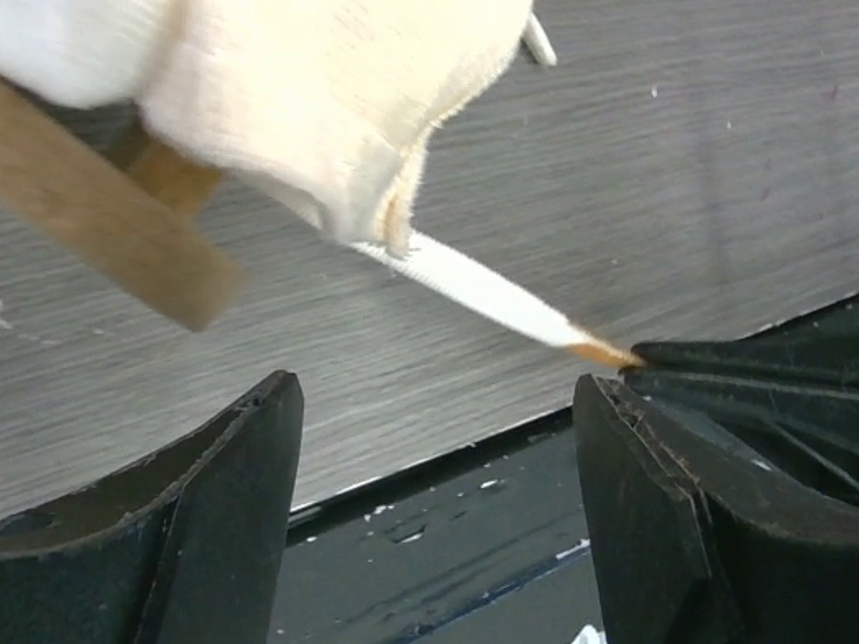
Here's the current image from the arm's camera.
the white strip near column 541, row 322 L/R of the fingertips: Right
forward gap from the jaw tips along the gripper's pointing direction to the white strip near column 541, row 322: 47mm
